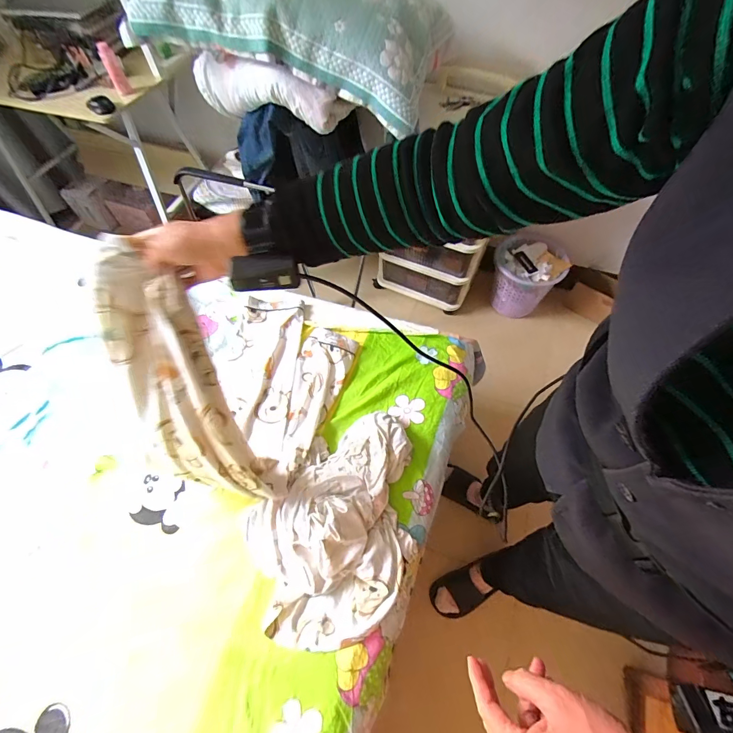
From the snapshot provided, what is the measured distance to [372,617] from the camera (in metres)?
0.666

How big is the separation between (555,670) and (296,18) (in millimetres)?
1840

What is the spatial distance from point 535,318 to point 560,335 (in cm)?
14.2

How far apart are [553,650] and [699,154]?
144.8cm

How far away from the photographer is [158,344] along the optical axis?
1.667 ft

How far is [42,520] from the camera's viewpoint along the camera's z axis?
78.7 cm

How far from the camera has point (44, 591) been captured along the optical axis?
726mm

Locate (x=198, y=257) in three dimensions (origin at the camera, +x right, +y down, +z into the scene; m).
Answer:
(-0.191, -0.124, 0.419)

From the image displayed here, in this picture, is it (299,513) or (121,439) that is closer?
(299,513)

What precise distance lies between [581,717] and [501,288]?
1.460 meters

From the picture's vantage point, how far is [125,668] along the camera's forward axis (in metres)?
0.664

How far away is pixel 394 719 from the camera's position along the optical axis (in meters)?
1.106

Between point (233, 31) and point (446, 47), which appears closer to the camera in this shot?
point (233, 31)

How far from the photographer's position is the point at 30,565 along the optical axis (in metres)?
0.747

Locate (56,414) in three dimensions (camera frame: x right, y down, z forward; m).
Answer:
(-0.761, 0.117, 0.905)

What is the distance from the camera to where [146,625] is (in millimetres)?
696

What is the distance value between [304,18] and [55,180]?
6.970 ft

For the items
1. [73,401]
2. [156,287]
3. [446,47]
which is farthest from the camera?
[446,47]

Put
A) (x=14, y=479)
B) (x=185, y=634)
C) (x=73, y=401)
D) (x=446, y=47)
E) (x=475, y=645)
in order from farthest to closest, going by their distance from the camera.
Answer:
(x=475, y=645) > (x=446, y=47) > (x=73, y=401) > (x=14, y=479) > (x=185, y=634)

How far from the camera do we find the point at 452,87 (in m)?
1.168

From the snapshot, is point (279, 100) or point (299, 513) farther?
point (279, 100)

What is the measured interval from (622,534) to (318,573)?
0.521m

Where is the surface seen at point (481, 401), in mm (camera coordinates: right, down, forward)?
(473, 143, 1517)
